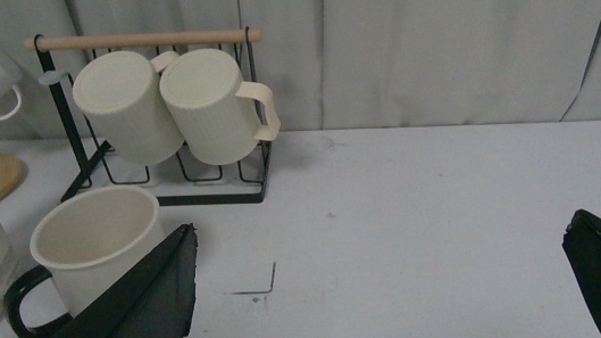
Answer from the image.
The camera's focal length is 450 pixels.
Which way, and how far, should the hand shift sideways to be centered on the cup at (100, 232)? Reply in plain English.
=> Just about 21.2 cm to the left.
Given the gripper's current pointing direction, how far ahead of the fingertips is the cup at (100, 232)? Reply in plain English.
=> Close to 22.5 cm.
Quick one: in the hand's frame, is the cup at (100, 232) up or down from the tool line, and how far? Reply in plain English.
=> The gripper should go 21.7 cm down.
